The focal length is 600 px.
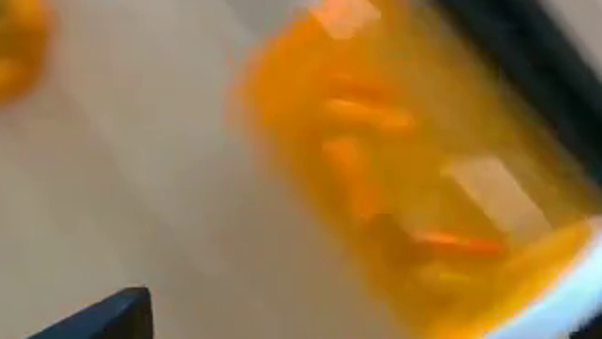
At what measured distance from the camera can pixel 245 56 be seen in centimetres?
17.8

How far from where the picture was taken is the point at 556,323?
107mm

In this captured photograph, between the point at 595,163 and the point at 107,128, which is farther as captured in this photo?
the point at 107,128

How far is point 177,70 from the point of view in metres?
0.178

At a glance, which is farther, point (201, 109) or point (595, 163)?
point (201, 109)

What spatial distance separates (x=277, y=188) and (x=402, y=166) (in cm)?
4.7

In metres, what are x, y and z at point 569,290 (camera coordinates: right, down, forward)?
(0.049, 0.022, 0.106)

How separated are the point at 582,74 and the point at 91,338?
0.425 feet

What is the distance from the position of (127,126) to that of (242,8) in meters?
0.047

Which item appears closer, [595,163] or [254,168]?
[595,163]

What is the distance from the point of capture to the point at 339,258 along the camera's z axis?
171mm

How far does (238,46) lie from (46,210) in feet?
0.244

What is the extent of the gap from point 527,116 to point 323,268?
0.069m

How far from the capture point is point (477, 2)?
0.156m

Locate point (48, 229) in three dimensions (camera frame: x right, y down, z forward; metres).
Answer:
(-0.075, 0.018, 0.180)

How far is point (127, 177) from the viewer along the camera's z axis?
17.7 cm

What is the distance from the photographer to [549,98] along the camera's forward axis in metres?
0.152

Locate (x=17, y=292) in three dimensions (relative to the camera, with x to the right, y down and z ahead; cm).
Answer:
(-8.6, 3.7, 18.1)

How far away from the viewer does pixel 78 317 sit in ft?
0.292

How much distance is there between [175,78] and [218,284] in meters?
0.061

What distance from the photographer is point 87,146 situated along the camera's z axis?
0.178m
